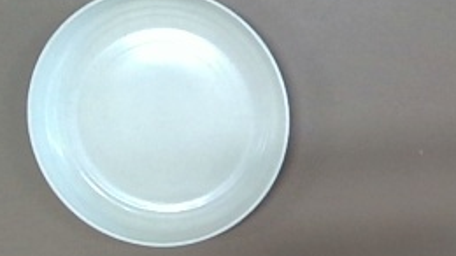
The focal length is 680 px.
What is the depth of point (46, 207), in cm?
55.2
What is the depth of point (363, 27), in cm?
52.3
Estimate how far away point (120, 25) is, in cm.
51.9
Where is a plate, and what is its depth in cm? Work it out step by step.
Location: (160, 114)
Opposite edges: (28, 116), (288, 116)
Apparent span = 288 - 28 = 260 px
True span ~ 19.8 cm
Distance from the camera = focal length * true span / apparent span = 680 * 19.8 / 260 = 51.8 cm
